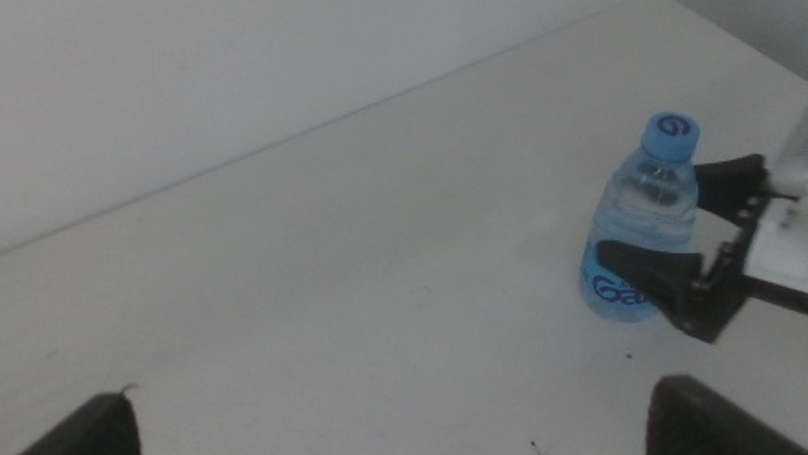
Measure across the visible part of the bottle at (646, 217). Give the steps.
Physical span ~ 5.9 cm
Endpoints: (598, 204), (690, 229)
Span in the image = sqrt((690 - 598)**2 + (229 - 204)**2) = 95 px
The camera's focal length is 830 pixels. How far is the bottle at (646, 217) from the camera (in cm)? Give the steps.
Distance = focal length * physical span / span in the image = 830 * 5.9 / 95 = 51.5 cm
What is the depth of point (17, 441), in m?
0.552
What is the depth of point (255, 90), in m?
0.693
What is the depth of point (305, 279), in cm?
63.4
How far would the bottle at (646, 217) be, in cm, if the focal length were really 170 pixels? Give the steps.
Distance = focal length * physical span / span in the image = 170 * 5.9 / 95 = 10.6 cm
